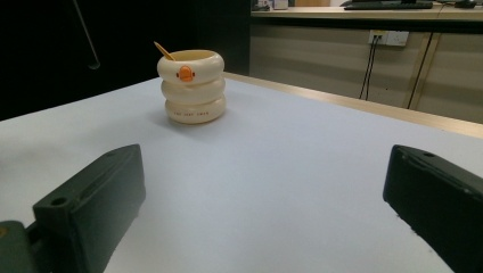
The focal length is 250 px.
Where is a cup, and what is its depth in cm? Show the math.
Position in the image: (193, 88)
Endpoints: (161, 87), (224, 87)
Size in pixels = 224 - 161 = 63 px
Real size ≈ 9.8 cm
Depth = focal length * real size / size in pixels = 250 * 9.8 / 63 = 38.9 cm
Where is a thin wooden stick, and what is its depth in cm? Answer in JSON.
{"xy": [164, 51], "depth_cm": 38.2}
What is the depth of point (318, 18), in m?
1.09
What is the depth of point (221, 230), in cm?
21.3
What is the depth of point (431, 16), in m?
0.96
